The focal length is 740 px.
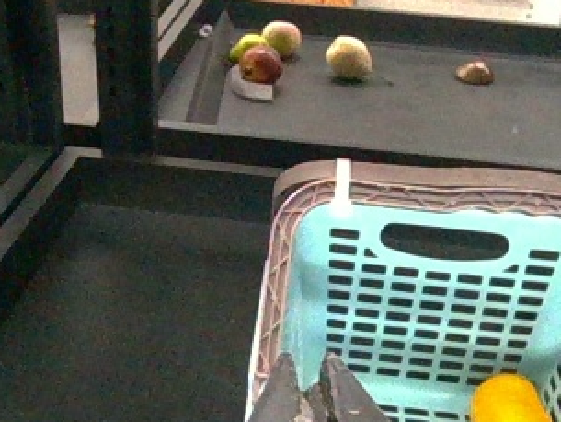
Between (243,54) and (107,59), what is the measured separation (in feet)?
1.738

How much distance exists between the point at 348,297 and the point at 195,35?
106.7 cm

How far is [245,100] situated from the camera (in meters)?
1.321

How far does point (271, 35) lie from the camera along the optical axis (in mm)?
1493

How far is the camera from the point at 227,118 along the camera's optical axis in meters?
1.239

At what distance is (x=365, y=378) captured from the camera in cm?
68.2

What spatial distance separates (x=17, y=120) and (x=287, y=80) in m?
0.631

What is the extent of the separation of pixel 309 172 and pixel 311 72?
3.562ft

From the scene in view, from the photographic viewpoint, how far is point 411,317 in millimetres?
651

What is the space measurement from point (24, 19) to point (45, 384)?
0.457m

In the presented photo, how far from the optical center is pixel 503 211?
40.6 cm

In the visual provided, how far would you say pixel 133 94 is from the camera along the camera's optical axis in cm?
93.0

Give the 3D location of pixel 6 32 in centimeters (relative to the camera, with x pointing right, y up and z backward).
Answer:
(-32.9, 21.4, -86.6)

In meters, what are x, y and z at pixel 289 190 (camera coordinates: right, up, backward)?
(0.005, 0.012, -0.423)

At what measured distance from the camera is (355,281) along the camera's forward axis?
2.083 ft

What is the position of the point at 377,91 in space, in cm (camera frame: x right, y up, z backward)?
(18.3, 22.6, -140.8)

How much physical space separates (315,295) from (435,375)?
0.451ft

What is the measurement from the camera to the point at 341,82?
4.716 ft
